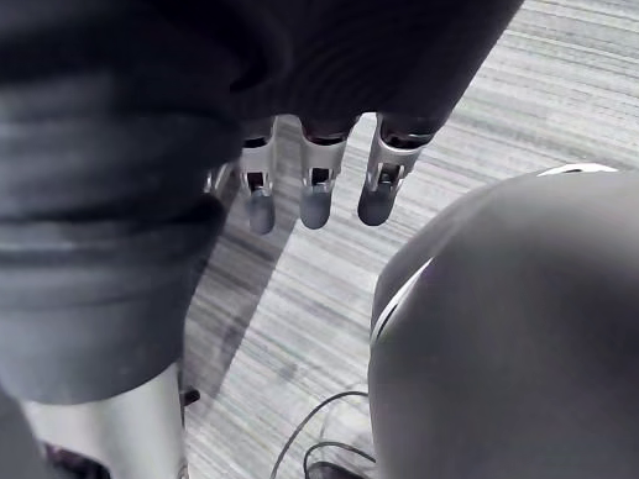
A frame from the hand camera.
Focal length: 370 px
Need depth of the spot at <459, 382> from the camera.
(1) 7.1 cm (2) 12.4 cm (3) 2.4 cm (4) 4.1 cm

(2) 12.4 cm

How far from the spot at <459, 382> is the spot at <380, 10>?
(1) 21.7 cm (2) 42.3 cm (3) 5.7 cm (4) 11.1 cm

(4) 11.1 cm

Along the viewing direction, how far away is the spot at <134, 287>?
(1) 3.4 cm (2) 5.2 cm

(2) 5.2 cm

